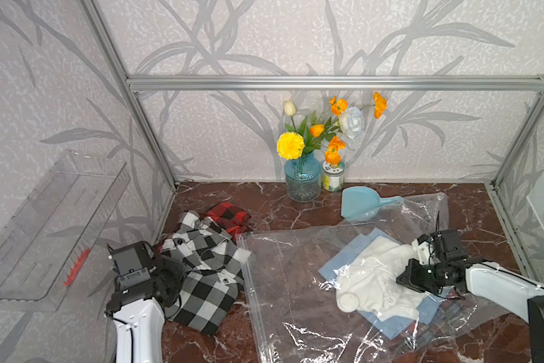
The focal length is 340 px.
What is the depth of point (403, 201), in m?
1.122
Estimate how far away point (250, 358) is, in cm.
84.8
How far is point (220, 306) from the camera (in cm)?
90.5
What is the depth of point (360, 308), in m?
0.876
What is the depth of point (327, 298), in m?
0.886
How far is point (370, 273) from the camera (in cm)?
93.8
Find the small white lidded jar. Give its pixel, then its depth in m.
(332, 181), 1.175 m
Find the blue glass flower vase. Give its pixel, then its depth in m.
(304, 184), 1.100 m
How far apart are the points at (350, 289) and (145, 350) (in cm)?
55.7
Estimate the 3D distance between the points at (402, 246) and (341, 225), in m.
0.213
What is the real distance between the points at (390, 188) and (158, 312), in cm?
87.1
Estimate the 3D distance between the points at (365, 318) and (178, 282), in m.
0.465
